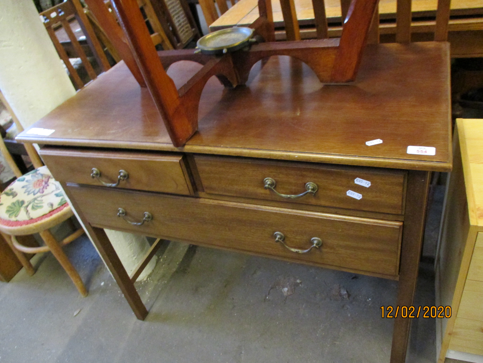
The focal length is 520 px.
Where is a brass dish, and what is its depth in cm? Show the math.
Position in the image: (225, 41)
Edges: (196, 47), (252, 34)
Apparent span = sqrt((252 - 196)^2 + (47 - 34)^2) = 57 px
True span ≈ 15.6 cm
Distance = focal length * true span / apparent span = 520 * 15.6 / 57 = 142.3 cm
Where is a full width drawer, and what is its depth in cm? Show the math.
Position in the image: (249, 227)
Edges: (70, 195), (399, 248)
Apparent span = sqrt((399 - 70)^2 + (248 - 195)^2) = 333 px
True span ≈ 88.1 cm
Distance = focal length * true span / apparent span = 520 * 88.1 / 333 = 137.6 cm
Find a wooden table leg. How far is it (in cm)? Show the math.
Position in the image: (111, 261)
Edges: (63, 182), (145, 318)
Apparent span = sqrt((145 - 63)^2 + (318 - 182)^2) = 159 px
True span ≈ 53.4 cm
Distance = focal length * true span / apparent span = 520 * 53.4 / 159 = 174.6 cm
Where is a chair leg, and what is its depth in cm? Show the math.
Position in the image: (64, 261)
Edges: (43, 231), (86, 296)
Apparent span = sqrt((86 - 43)^2 + (296 - 231)^2) = 78 px
True span ≈ 29.5 cm
Distance = focal length * true span / apparent span = 520 * 29.5 / 78 = 196.7 cm
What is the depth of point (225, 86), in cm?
146.3
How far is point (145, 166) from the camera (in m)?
1.358
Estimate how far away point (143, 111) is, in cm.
144.2
